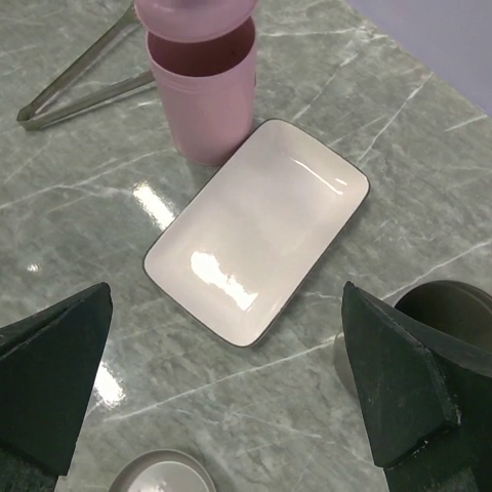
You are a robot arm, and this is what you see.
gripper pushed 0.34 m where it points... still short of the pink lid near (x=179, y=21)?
No.
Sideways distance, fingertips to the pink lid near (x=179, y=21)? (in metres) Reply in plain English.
0.043 m to the left, approximately.
